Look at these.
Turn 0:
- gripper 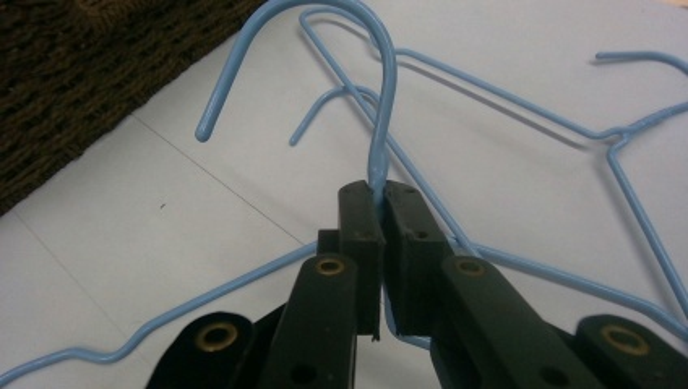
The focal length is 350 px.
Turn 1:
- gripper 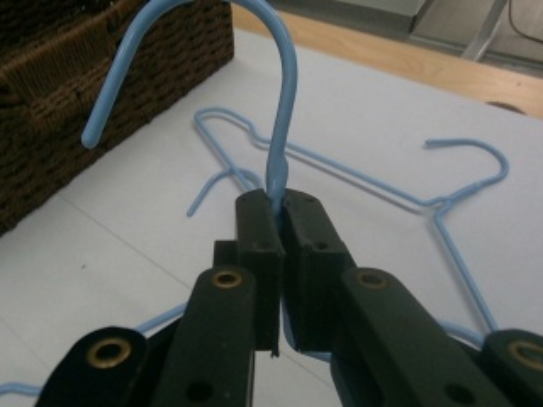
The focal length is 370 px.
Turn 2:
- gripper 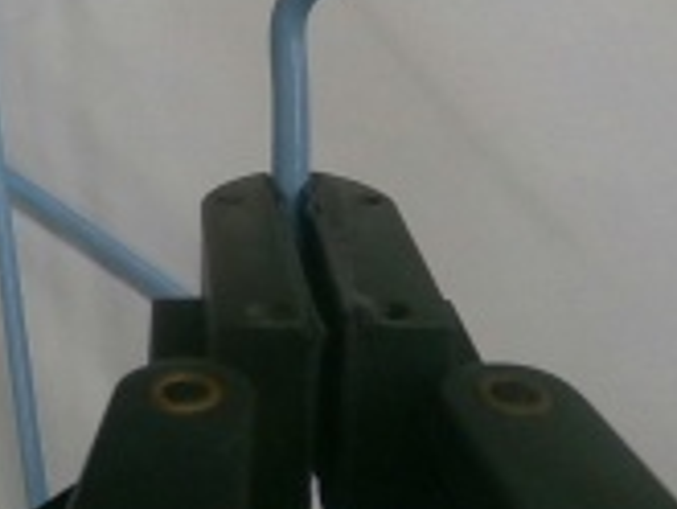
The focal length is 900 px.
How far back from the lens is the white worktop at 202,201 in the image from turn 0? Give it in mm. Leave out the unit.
210
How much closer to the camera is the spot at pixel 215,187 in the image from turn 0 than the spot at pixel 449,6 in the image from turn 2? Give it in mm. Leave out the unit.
44
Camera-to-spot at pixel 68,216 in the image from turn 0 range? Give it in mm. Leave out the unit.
211
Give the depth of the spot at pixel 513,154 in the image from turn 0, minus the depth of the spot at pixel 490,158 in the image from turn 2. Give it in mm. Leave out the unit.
-35
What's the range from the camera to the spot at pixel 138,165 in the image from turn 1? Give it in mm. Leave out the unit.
318
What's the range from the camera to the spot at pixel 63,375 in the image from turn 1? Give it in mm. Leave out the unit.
48
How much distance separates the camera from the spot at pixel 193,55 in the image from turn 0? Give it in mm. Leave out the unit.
258
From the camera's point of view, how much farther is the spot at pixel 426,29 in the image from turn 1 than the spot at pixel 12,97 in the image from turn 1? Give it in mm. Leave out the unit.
1462
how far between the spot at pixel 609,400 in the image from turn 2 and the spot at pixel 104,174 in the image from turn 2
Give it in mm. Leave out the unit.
134
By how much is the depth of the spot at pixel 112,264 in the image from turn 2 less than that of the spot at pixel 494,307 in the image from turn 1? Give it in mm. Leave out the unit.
35
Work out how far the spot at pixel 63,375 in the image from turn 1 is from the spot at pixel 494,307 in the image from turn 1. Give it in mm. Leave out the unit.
260
